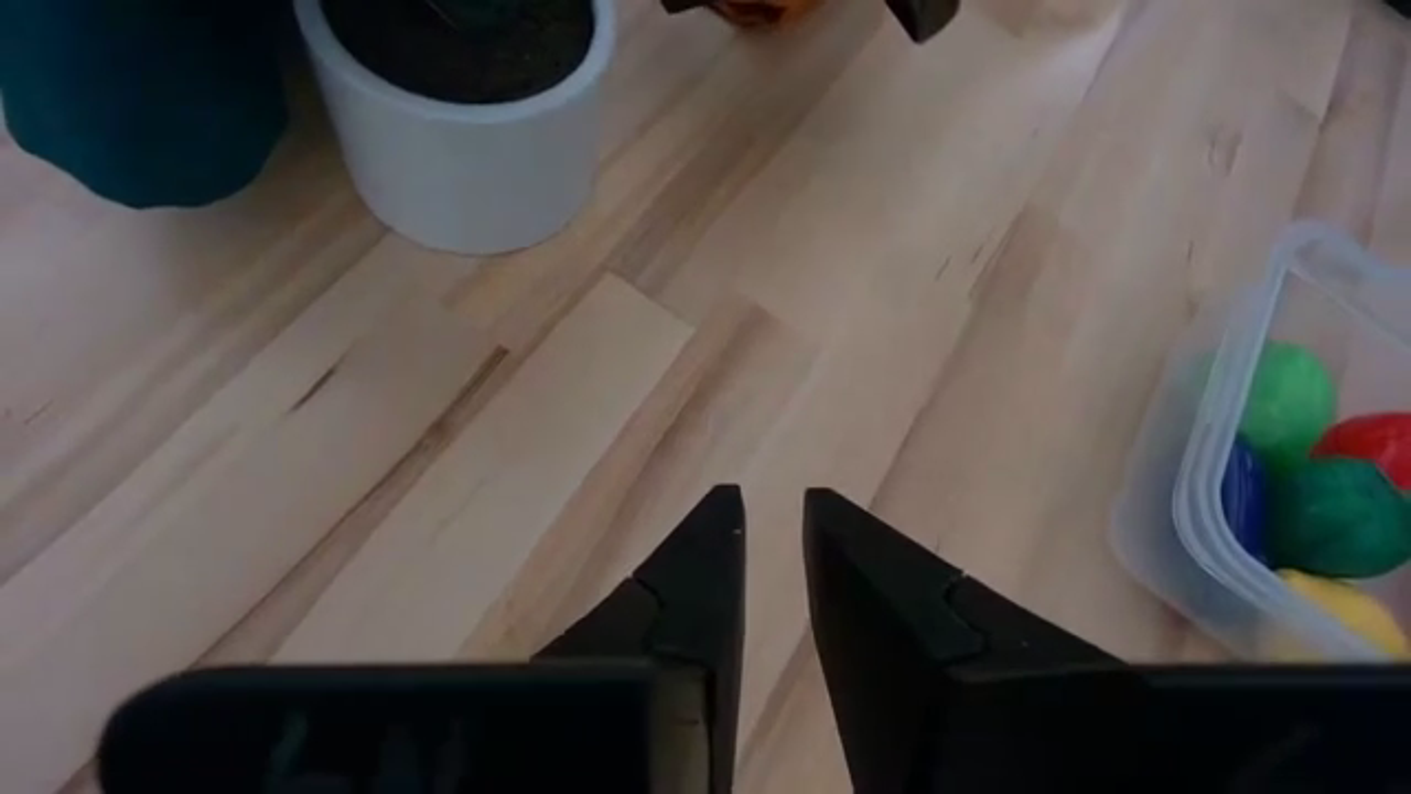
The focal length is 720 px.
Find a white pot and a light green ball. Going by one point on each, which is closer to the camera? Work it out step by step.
White pot: pixel (472, 173), depth ≈ 22.4 cm
Light green ball: pixel (1290, 406), depth ≈ 28.0 cm
Depths: 22.4 < 28.0
Closer: white pot
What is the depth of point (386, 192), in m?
0.242
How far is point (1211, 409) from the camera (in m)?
0.252
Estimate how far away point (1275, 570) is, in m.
0.270
